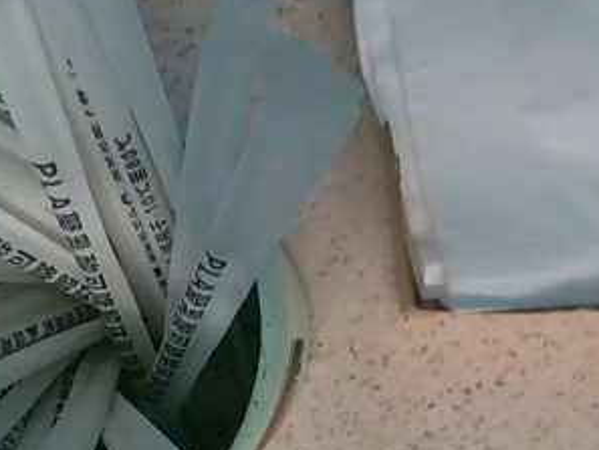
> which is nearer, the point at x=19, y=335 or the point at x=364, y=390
point at x=19, y=335
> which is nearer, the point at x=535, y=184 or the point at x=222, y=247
point at x=222, y=247
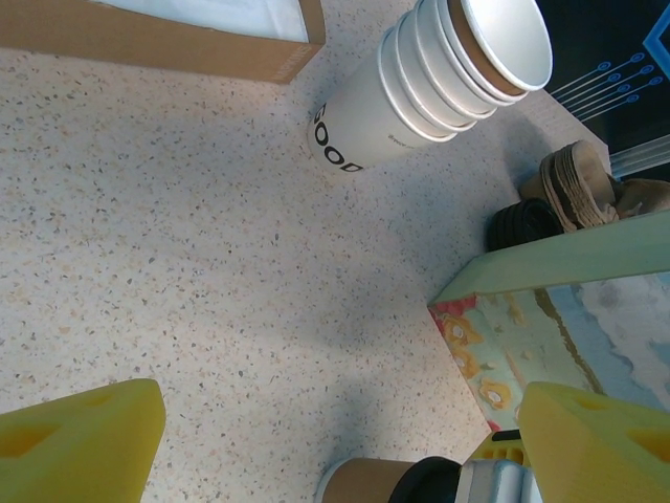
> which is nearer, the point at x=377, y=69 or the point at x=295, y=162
point at x=377, y=69
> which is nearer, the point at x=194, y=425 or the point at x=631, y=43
point at x=194, y=425
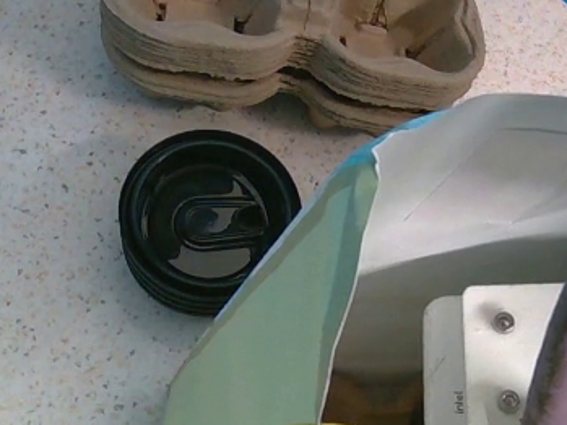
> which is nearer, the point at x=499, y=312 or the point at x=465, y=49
point at x=499, y=312
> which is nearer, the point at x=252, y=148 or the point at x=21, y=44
point at x=252, y=148
